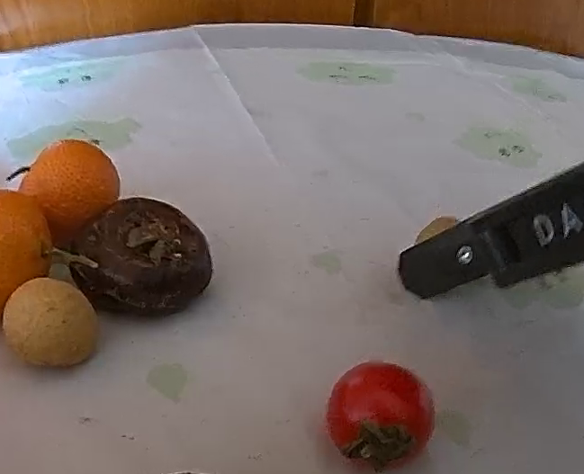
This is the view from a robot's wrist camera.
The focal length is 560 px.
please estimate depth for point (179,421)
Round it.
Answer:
14 cm.
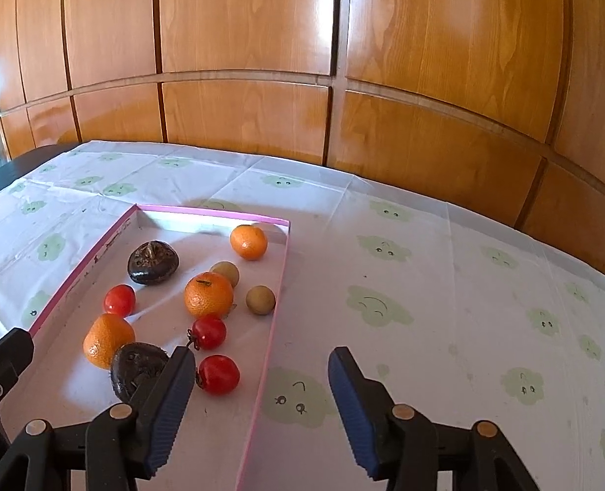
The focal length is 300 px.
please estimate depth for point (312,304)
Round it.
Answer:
27 cm.
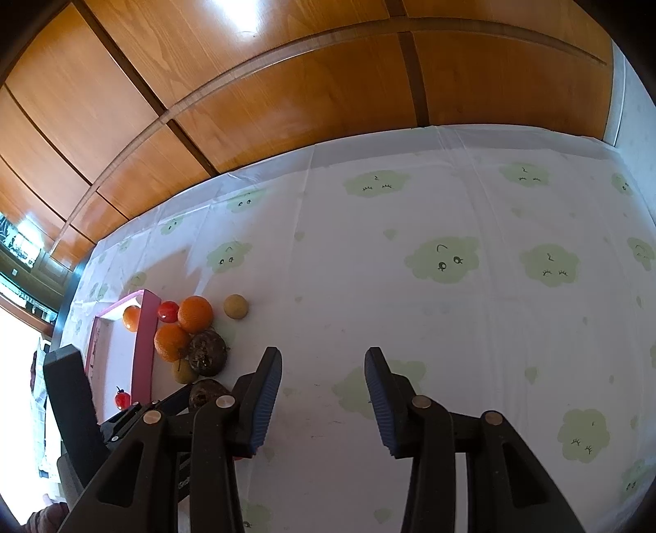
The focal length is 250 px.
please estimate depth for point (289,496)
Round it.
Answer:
14 cm.
